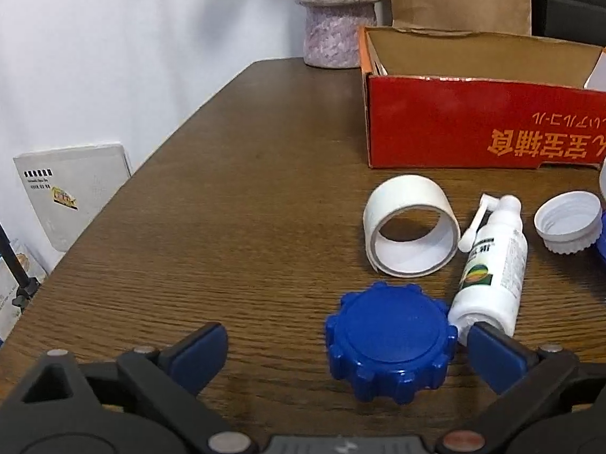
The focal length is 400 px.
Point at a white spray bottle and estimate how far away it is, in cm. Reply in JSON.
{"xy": [491, 282], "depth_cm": 15.4}
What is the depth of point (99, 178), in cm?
80.8
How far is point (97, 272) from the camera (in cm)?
21.1
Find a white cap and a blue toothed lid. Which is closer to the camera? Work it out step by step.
White cap: at (569, 219), depth ≈ 19.7 cm
Blue toothed lid: at (390, 338), depth ≈ 14.8 cm
Compare the depths: 14.8 < 19.7
Answer: blue toothed lid
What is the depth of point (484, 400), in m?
0.142
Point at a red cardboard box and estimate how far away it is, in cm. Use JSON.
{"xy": [447, 98], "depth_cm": 24.9}
